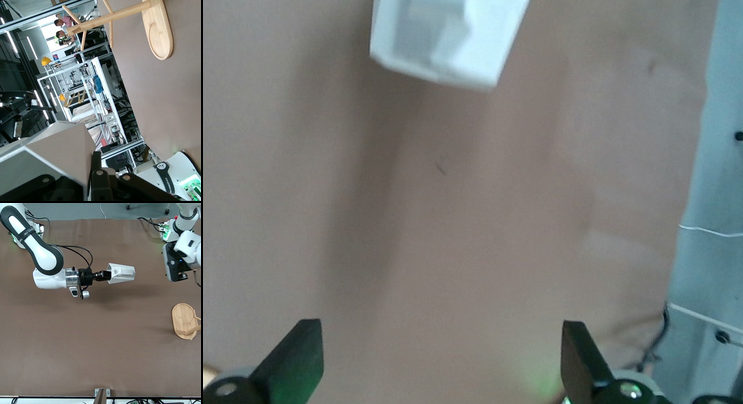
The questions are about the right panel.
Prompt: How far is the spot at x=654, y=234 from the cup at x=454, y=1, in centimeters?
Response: 72.0 centimeters

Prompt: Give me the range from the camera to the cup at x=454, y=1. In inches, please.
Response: 6.3 inches

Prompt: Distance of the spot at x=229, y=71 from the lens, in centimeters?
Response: 46.2 centimeters

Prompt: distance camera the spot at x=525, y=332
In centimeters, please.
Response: 65.9 centimeters

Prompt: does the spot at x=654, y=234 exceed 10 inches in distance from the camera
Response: Yes

